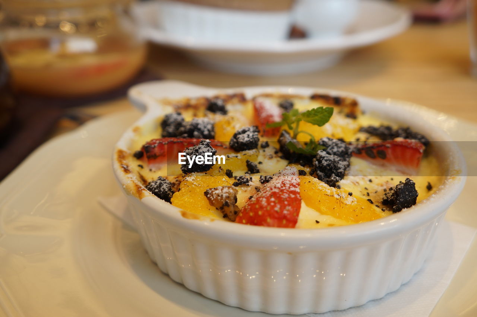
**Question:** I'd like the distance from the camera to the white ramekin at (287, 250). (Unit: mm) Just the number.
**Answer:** 184

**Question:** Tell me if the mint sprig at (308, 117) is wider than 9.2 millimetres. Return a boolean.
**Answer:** true

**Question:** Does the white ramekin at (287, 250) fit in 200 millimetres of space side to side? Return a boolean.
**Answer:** true

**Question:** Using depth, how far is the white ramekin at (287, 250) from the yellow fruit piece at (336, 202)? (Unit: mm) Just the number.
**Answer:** 28

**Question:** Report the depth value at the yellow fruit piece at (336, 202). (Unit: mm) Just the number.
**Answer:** 200

